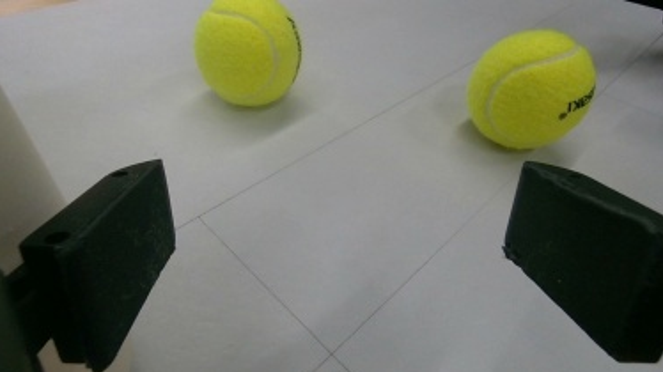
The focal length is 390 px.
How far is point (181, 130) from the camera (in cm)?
23.0
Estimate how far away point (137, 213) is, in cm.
7.9
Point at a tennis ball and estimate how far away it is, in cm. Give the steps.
Pixel: (530, 87)
Edge pixels: (531, 31), (531, 147)
Apparent size = 147 - 31 = 116 px
Real size ~ 6.3 cm
Distance = focal length * real size / apparent size = 390 * 6.3 / 116 = 21.2 cm
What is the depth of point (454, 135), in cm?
24.8
